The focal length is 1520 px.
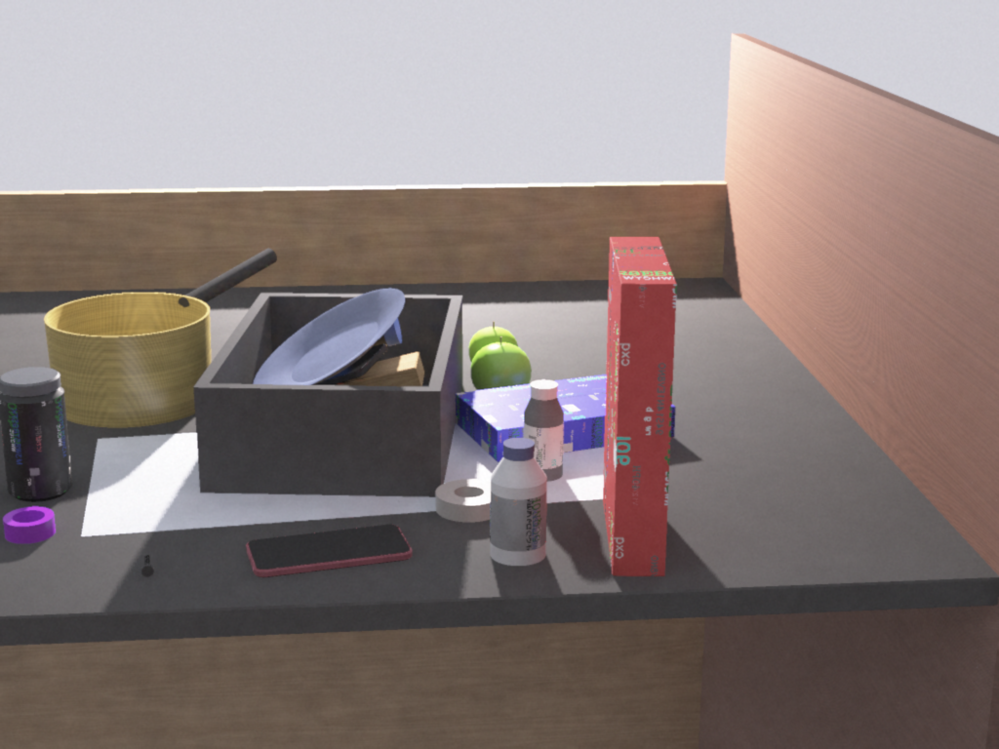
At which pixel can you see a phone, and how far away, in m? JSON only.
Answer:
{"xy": [328, 550], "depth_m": 1.478}

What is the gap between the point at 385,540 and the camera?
1.500 meters

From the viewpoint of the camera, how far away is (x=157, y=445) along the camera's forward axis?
5.809ft

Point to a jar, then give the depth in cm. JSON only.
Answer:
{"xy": [34, 434], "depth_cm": 158.1}

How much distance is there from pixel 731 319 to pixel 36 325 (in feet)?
3.383

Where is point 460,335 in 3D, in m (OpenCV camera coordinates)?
(-0.049, -0.050, 1.929)

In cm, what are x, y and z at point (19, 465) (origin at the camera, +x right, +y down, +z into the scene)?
(-50.2, 9.6, 159.2)

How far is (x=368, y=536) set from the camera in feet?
4.950

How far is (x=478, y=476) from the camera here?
1.682 m

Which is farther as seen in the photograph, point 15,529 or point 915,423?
point 915,423

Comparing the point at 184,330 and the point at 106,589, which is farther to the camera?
the point at 184,330

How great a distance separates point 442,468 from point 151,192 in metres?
0.976

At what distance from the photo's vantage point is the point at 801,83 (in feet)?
6.717

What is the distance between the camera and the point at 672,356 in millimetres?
1375

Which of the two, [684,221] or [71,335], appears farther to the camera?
[684,221]

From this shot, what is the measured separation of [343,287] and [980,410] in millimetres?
1222

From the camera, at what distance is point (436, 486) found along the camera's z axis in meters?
1.622

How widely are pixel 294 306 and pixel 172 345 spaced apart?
0.618 feet

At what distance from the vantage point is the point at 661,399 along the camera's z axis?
1.388m
